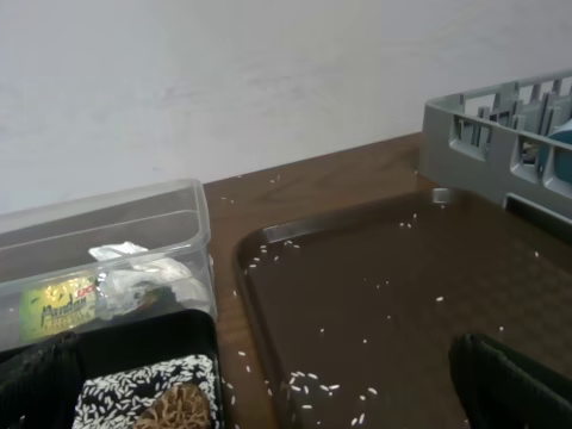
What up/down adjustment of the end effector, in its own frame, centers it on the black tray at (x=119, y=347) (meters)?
0.155 down
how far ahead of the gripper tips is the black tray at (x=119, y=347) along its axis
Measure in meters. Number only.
0.156
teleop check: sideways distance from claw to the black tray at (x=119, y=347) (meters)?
0.118 left
